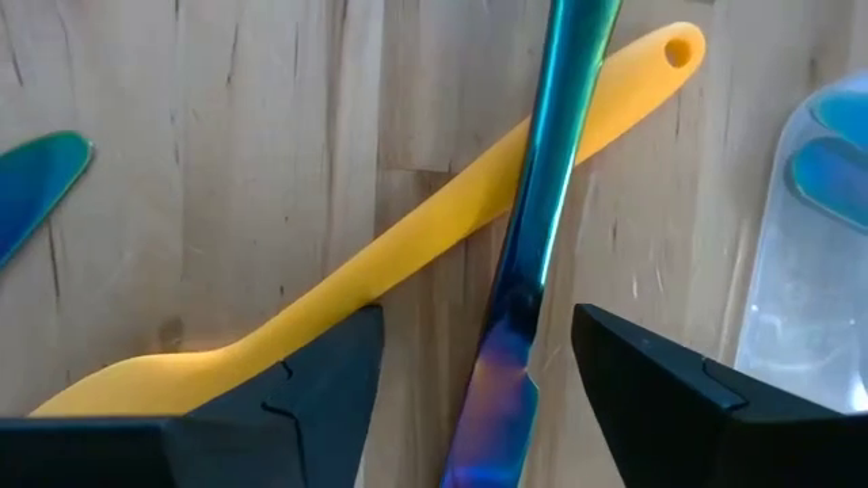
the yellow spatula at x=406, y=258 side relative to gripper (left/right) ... Left.
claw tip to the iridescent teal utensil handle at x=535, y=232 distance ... 2.8 cm.
